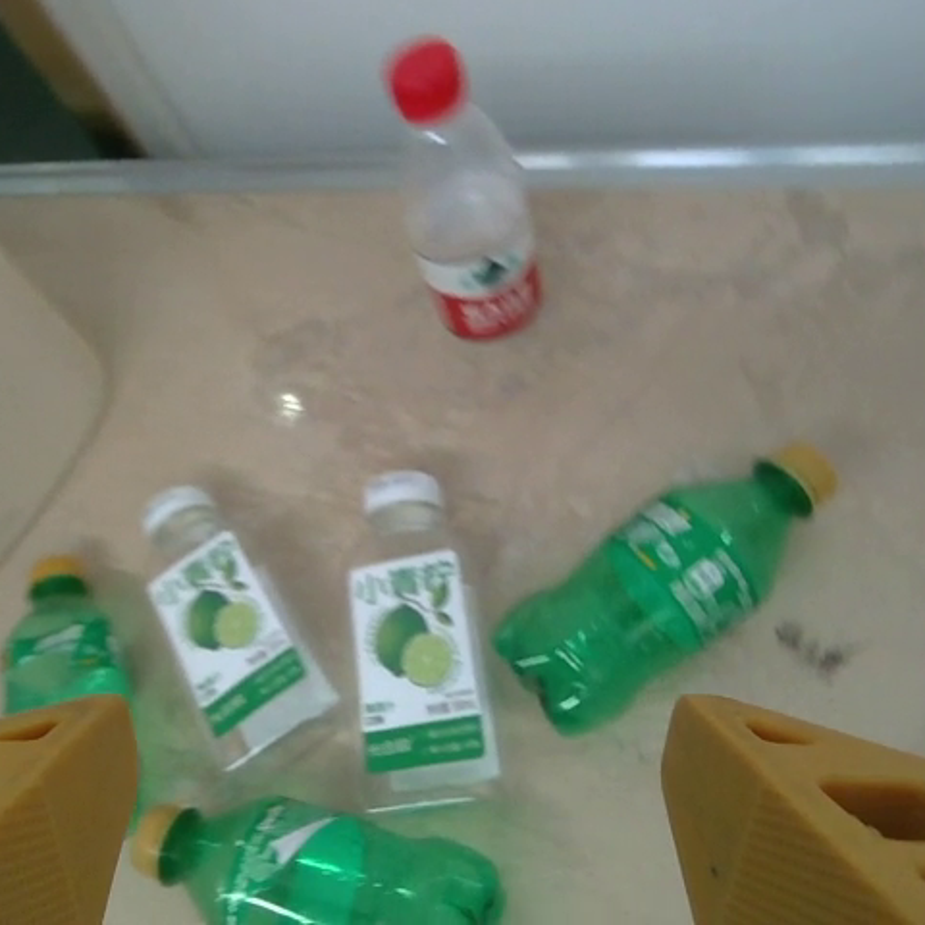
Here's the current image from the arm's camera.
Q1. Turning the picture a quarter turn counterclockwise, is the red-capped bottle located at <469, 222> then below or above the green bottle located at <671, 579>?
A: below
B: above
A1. A

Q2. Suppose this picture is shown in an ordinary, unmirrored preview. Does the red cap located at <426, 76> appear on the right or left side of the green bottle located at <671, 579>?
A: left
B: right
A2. A

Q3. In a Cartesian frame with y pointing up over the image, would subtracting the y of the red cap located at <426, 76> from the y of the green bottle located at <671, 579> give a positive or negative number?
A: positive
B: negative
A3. B

